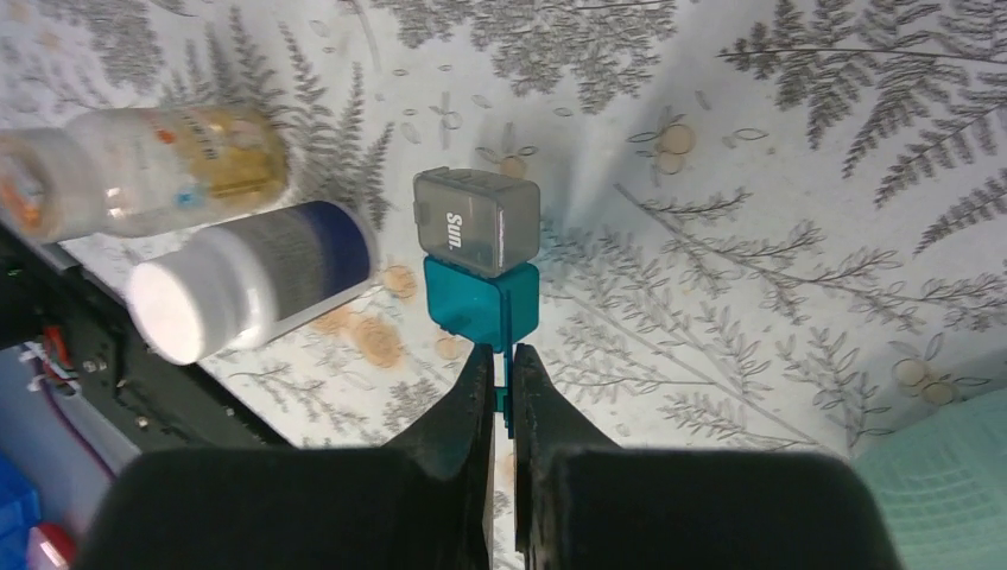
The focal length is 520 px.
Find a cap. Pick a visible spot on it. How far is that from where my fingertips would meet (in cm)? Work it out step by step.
Where the fingertips would meet: pixel (505, 354), depth ~ 14.9 cm
Cap: pixel (183, 309), depth ~ 17.1 cm
Ahead = object depth - fingertip depth = 17.1 - 14.9 = 2.2 cm
Right of the fingertips ~ -10.8 cm
Down from the fingertips ~ -1.2 cm
Total distance = sqrt(ahead**2 + right**2 + down**2) = sqrt(2.2**2 + (-10.8)**2 + (-1.2)**2) = 11.1 cm
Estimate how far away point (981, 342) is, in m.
0.15
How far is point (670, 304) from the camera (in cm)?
18.9
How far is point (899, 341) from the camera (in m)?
0.16
